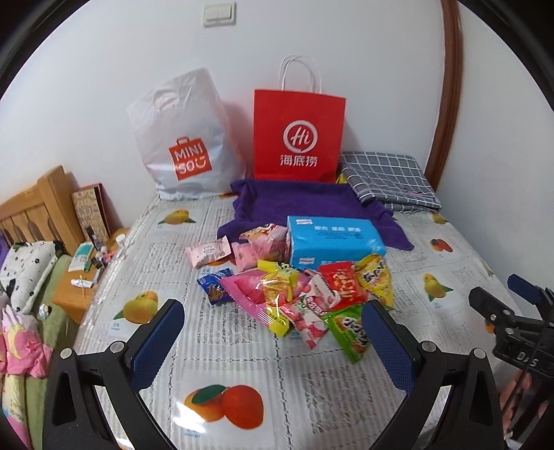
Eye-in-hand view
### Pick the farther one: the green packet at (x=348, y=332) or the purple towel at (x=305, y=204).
purple towel

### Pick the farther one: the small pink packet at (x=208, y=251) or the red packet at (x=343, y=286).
small pink packet

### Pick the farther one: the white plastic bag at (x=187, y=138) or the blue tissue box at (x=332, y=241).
white plastic bag

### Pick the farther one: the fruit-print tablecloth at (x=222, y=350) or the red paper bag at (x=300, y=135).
red paper bag

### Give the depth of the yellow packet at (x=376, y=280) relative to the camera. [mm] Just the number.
276

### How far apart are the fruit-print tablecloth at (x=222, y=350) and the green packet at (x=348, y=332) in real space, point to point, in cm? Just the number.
14.7

